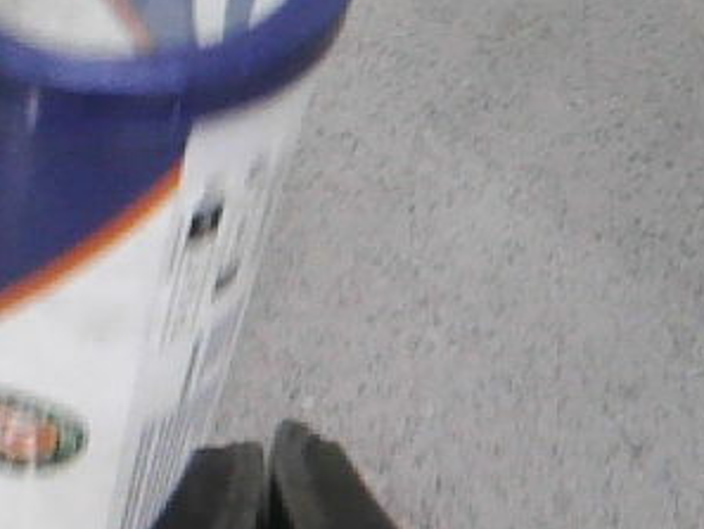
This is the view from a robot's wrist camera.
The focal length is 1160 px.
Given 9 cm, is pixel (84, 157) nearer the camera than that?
No.

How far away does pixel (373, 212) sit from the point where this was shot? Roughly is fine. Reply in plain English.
43 cm, roughly.

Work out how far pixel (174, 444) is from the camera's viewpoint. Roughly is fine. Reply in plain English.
Roughly 23 cm from the viewpoint.

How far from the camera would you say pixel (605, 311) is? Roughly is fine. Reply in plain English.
I'd estimate 42 cm.

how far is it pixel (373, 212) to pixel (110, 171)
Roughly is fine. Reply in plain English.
About 27 cm, straight-line.

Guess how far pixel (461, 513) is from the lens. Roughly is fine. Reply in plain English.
Its depth is about 36 cm.

